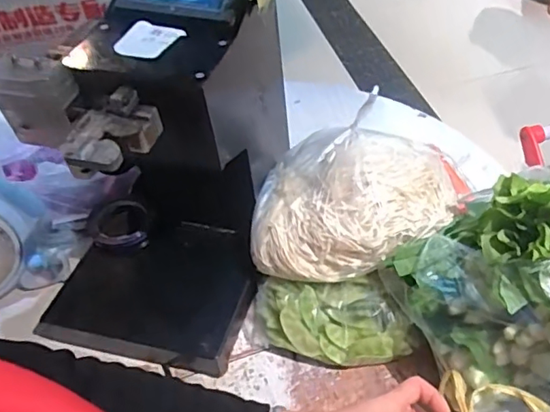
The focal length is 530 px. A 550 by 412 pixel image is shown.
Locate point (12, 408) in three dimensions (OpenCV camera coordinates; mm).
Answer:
(-116, 91, 261)

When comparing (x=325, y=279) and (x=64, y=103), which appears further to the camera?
(x=325, y=279)

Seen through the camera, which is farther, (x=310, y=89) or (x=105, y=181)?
(x=310, y=89)

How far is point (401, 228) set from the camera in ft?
2.228

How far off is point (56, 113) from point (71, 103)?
1.6cm

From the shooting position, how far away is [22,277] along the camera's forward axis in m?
0.830

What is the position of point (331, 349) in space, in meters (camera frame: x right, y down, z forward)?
(0.075, 0.187, 0.694)

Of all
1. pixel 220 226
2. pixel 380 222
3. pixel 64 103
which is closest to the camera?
pixel 64 103

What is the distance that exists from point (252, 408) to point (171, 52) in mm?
359

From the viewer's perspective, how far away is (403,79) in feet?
7.883

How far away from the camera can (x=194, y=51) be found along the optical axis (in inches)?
22.06

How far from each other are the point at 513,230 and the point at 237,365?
40.7 centimetres

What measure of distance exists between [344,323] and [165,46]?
40.9cm

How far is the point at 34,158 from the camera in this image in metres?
0.922

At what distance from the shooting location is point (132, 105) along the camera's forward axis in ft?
1.810

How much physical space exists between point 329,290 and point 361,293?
1.71 inches

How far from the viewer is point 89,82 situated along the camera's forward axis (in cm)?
56.5

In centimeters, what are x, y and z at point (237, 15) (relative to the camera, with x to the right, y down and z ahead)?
(-3.8, -20.2, 56.8)

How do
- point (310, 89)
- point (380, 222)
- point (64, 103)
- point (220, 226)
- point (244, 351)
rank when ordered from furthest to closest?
point (310, 89) > point (220, 226) > point (244, 351) > point (380, 222) > point (64, 103)

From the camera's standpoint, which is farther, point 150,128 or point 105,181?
point 105,181

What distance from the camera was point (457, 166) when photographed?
2.731 ft

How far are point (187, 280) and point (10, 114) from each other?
12.57 inches

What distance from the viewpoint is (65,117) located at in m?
0.572
